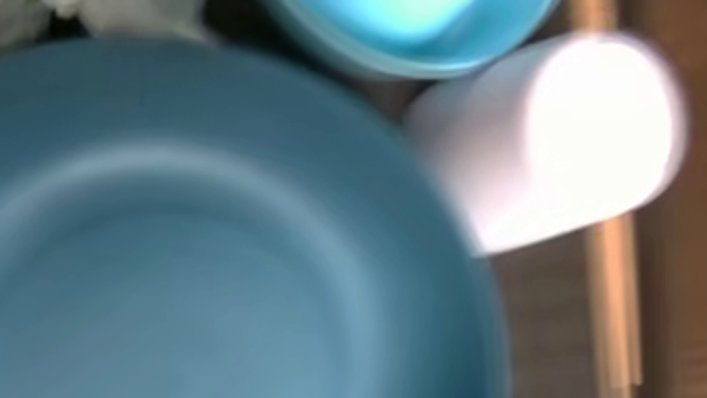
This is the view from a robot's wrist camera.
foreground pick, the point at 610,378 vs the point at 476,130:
the point at 476,130
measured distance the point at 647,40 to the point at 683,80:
2.7 centimetres
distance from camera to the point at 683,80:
31.6 centimetres
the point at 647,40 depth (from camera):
31.2 centimetres
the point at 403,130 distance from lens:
26.7 centimetres
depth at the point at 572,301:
28.2 centimetres
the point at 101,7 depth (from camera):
21.7 centimetres
